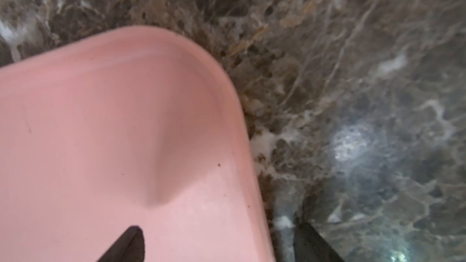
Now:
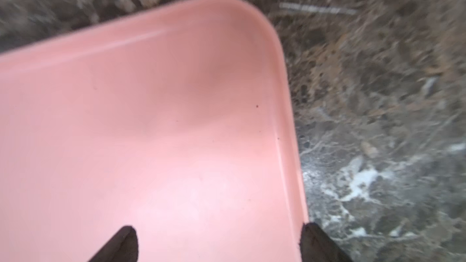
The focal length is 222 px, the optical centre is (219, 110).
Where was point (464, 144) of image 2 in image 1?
[401, 57]
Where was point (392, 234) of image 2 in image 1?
[331, 219]
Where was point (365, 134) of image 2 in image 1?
[237, 83]
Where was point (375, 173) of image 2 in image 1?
[272, 138]
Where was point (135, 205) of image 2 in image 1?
[27, 224]
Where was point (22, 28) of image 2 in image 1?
out of view
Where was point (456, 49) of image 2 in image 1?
out of view
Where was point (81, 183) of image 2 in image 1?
out of view
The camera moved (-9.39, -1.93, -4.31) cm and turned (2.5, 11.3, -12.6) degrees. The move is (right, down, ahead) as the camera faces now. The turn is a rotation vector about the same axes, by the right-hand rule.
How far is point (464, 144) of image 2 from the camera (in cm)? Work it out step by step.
Match in image 1: (401, 57)
Lens distortion: small
With the camera's turn undone = (401, 57) rotated by (-2.5, -11.3, 12.6) degrees = (342, 104)
Disparity in x = 342 − 464 = -122 px
Pixels from centre = 342 − 219 = 123 px
Depth = (focal length × move right − pixels from centre × move ahead) / disparity = (222 × (-9.39) − 123 × (-4.31)) / (-122) = (-2084.58 − (-530.13)) / (-122) = -1554.45 / (-122) = 12.7 cm
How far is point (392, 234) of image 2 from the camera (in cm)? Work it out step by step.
Match in image 1: (331, 219)
Lens distortion: small, but non-square pixels can throw off triangulation
Depth ≈ 14.3 cm
